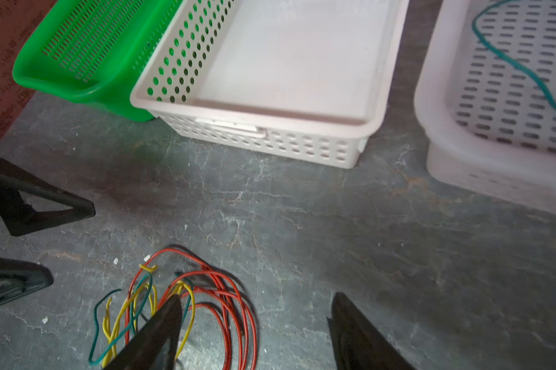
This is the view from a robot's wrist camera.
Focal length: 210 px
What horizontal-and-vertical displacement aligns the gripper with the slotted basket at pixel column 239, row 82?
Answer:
0.023m left, then 0.075m up.
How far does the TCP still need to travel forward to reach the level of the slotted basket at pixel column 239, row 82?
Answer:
0.276m.
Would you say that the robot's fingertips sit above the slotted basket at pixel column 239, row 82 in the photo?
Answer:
No.
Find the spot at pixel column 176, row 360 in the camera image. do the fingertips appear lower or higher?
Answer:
Higher.
